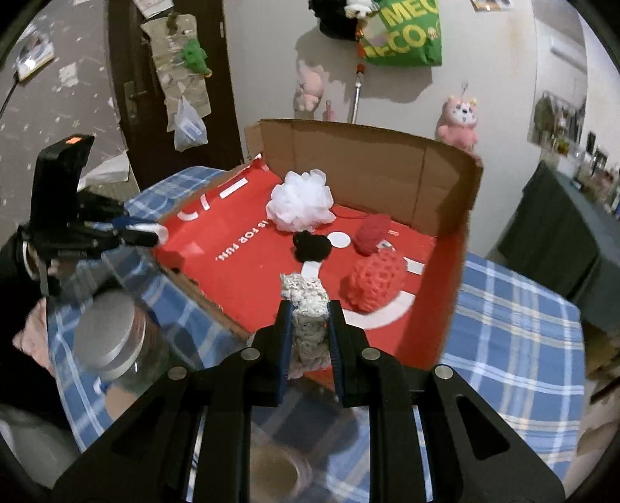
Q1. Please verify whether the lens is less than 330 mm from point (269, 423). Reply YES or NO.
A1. YES.

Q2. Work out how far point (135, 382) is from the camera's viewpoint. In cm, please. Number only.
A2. 9.9

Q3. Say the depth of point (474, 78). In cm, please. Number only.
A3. 62.4

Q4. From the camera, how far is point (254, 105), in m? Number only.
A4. 1.362

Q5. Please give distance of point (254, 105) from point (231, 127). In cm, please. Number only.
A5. 25.0

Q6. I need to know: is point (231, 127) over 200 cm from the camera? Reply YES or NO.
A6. NO.

